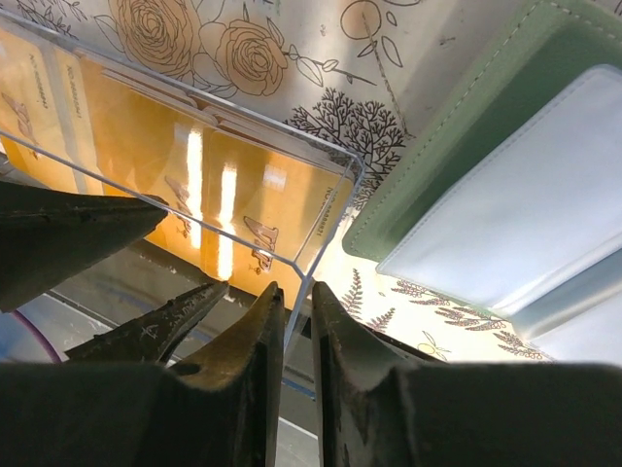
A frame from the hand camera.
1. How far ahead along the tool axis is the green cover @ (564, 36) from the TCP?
0.8 inches
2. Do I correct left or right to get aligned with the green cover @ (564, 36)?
right
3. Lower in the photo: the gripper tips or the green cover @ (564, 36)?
the gripper tips
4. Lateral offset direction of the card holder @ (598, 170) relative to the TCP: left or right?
right
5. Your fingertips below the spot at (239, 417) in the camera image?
no
